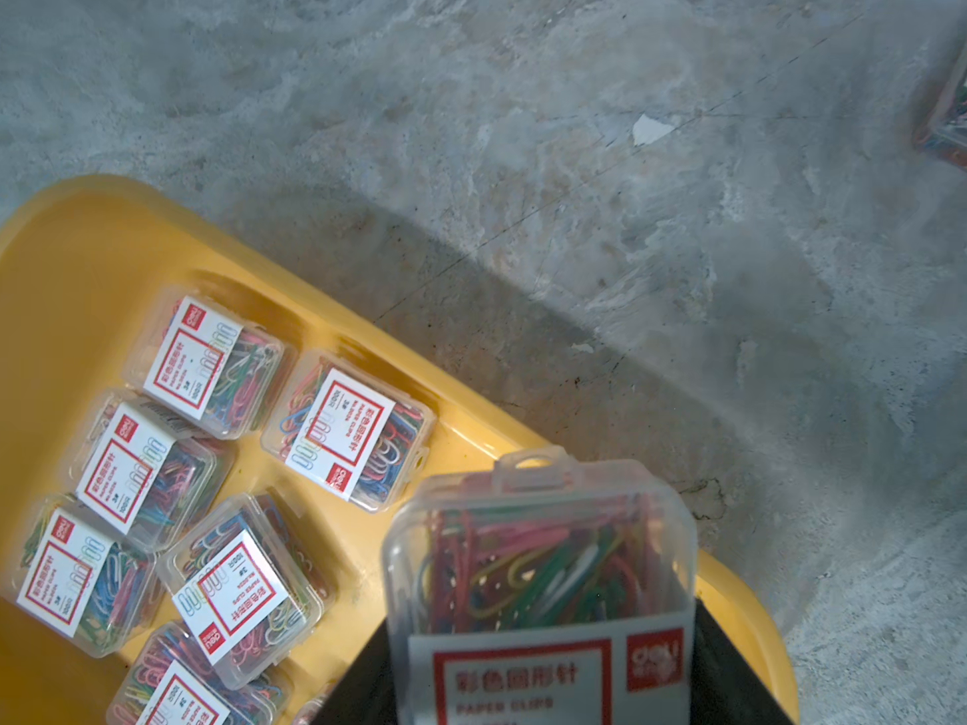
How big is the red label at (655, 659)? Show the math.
Actual size ≈ 1.0 cm
Edges: (626, 660), (682, 659)
Size in the image = √((682 − 626)² + (660 − 659)²) = 56 px
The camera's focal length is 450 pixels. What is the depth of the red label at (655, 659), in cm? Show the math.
Depth = focal length × actual size ÷ size in the image = 450 × 1.0 ÷ 56 = 8.0 cm
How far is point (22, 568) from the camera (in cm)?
22.2
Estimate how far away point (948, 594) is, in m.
0.211
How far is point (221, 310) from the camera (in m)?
0.219
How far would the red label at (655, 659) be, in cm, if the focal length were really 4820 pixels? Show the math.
Depth = focal length × actual size ÷ size in the image = 4820 × 1.0 ÷ 56 = 86.1 cm
